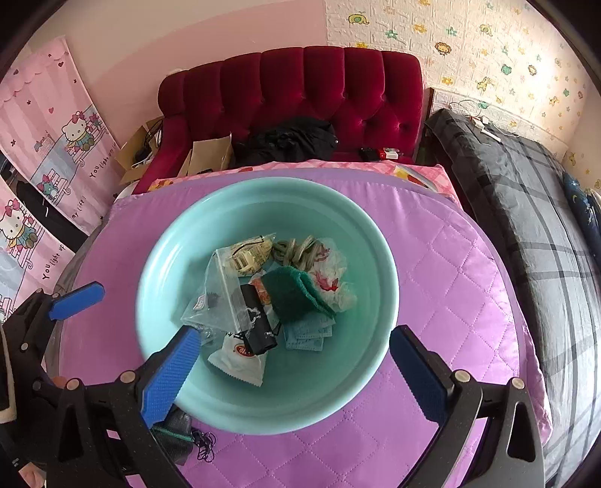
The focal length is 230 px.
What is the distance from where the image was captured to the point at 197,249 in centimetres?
27.6

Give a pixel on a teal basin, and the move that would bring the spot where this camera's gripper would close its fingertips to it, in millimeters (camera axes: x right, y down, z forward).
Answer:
[158,262], offset (-162, -34, 105)

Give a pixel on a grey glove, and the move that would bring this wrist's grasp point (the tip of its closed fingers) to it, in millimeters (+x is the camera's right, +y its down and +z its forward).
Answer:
[177,432], offset (-139, 163, 56)

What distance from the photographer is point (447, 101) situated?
789mm

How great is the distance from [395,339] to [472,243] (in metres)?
0.29

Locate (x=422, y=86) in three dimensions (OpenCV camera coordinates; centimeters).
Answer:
(55.3, -76.7, 68.2)

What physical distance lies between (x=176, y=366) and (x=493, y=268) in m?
0.39

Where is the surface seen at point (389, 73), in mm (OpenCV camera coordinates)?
(394, -792, 675)

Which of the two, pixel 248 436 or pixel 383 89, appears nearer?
pixel 248 436

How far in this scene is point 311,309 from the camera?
234mm

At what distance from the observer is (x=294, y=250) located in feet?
0.79

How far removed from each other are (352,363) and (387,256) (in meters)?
0.10

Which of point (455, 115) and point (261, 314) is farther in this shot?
point (455, 115)

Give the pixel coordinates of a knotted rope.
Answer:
[297,251]

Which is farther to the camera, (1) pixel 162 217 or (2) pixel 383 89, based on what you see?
(2) pixel 383 89

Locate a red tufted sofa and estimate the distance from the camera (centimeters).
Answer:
(301,89), 78.0 centimeters

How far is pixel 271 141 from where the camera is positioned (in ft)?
2.62

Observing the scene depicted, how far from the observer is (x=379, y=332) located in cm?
17.2

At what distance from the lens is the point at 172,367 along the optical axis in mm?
79

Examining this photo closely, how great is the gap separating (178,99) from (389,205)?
3.484ft

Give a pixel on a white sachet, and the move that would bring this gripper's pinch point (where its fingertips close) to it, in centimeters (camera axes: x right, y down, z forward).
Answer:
[240, 360], offset (-5.9, 6.9, 9.3)

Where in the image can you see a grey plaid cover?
(526, 210)

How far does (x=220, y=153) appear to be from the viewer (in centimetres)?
89.9
